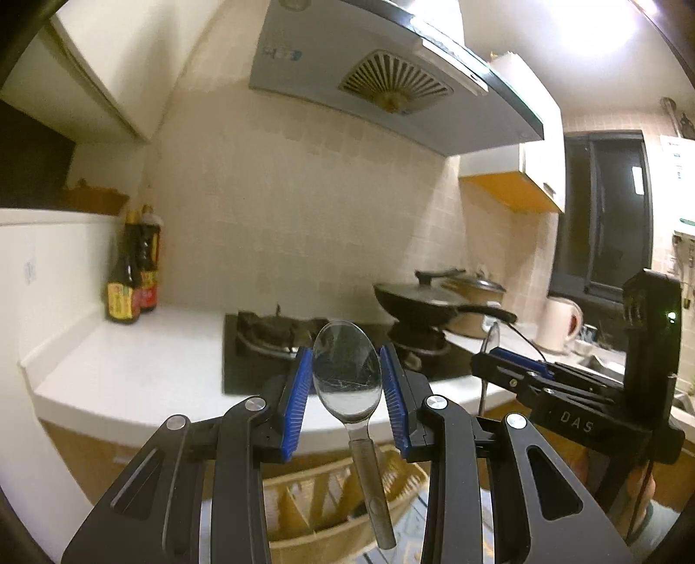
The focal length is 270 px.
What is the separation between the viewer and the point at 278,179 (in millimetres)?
794

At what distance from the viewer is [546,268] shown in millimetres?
1257

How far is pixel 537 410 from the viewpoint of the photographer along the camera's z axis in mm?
103

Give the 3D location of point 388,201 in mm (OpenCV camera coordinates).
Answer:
(154, -330, 970)

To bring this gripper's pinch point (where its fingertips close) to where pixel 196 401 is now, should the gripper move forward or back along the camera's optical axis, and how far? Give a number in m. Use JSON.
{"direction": "forward", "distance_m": 0.190}

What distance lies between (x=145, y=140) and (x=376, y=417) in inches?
37.14

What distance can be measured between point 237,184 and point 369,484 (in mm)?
844

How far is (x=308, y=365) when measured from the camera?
113mm

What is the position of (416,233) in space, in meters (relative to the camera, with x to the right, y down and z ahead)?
(0.280, -0.222, 1.051)

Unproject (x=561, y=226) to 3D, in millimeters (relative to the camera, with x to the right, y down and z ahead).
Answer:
(1395, -403, 1297)

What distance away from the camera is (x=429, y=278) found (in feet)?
2.61

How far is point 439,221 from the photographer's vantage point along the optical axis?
3.571 feet

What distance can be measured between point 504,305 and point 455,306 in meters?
0.93

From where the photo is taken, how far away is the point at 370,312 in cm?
103.6

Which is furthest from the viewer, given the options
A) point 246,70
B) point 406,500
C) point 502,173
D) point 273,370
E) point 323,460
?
point 502,173

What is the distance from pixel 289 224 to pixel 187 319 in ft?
1.43

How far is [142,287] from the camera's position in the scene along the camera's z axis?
0.54 meters

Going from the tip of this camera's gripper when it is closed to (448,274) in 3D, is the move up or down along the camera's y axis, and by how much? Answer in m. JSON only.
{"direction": "up", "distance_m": 0.077}

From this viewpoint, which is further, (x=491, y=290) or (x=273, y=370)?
(x=491, y=290)

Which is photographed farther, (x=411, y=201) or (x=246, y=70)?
(x=411, y=201)

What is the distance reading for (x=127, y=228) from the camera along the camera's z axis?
0.45 meters

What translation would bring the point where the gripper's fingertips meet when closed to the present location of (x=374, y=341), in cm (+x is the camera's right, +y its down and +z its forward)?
(7.7, 11.8, 62.1)

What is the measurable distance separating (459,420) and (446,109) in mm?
929

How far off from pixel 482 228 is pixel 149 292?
141.6 centimetres

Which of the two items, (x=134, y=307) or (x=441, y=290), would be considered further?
(x=441, y=290)

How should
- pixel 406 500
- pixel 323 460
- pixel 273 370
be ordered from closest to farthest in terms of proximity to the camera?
pixel 406 500 → pixel 323 460 → pixel 273 370

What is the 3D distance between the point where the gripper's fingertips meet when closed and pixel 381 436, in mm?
337
